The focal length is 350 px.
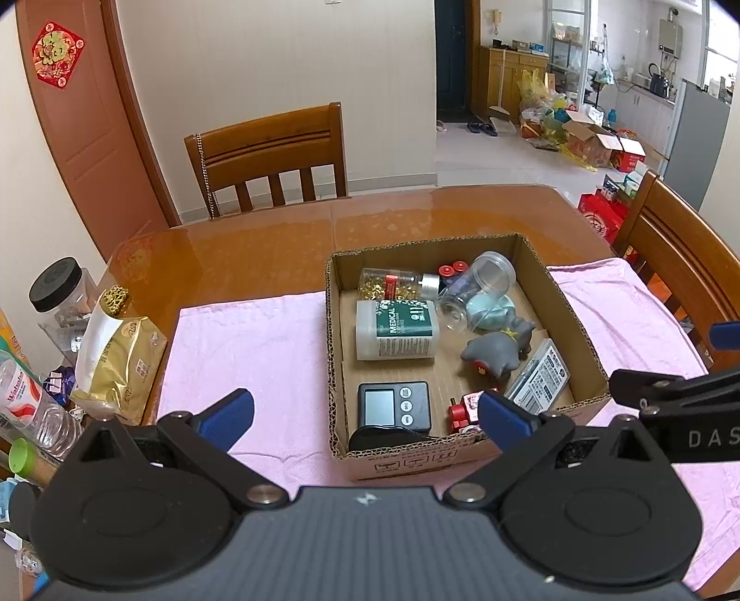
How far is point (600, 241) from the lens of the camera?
509 mm

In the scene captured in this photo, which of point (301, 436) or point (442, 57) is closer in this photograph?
point (301, 436)

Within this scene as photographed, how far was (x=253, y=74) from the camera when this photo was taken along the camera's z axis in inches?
59.20

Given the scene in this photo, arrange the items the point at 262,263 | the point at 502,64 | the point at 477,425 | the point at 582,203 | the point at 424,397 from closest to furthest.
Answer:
the point at 477,425
the point at 424,397
the point at 262,263
the point at 582,203
the point at 502,64

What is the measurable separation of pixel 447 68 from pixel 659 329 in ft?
12.75

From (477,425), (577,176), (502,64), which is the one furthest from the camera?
(502,64)

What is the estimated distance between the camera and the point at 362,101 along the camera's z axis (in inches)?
67.99

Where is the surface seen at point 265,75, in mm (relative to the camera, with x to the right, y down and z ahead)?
(-554, -1303, 1524)

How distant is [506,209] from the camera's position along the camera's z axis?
578 mm

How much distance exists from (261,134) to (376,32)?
132.6cm

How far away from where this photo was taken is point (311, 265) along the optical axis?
500 millimetres

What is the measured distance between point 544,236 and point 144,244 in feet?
2.50

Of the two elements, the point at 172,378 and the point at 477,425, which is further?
the point at 172,378

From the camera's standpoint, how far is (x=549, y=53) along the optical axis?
2.70m

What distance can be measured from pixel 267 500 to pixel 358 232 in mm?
517

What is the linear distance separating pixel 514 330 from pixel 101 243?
1.73 meters

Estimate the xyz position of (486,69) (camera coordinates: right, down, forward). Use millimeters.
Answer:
(1263, -2531, 2796)

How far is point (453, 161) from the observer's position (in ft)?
8.04

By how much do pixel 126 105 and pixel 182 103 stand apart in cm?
36.7

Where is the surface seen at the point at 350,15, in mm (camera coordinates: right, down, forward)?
(-79, -1574, 1324)

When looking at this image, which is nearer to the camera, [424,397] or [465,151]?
[424,397]

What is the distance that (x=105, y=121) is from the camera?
1234 mm

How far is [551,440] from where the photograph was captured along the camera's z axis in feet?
0.25
